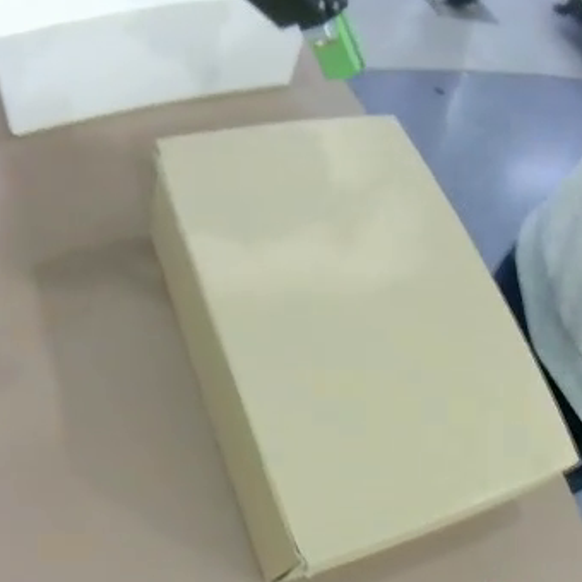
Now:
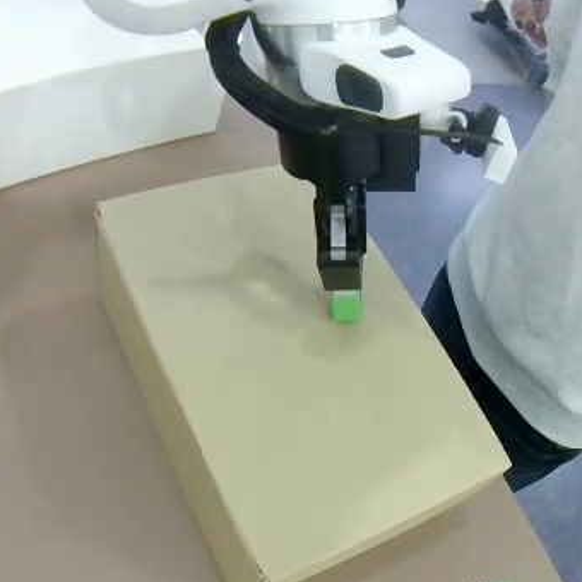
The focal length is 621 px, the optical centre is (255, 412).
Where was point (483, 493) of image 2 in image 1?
[541, 490]
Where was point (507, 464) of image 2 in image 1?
[573, 460]
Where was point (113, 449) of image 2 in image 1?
[152, 405]
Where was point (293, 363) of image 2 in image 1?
[355, 328]
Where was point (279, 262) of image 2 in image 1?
[345, 218]
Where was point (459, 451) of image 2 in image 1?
[525, 441]
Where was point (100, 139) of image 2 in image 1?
[165, 82]
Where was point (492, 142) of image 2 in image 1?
moved
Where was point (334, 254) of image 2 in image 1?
moved
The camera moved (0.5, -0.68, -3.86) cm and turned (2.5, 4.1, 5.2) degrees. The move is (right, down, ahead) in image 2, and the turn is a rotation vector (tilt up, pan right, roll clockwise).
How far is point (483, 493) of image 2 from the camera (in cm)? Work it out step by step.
Match in image 1: (541, 490)
Lens distortion: too large to triangulate
Depth by eye ≈ 56.9 cm
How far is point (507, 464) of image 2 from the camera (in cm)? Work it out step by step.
Match in image 1: (573, 460)
Lens distortion: too large to triangulate
Depth by eye ≈ 44.7 cm
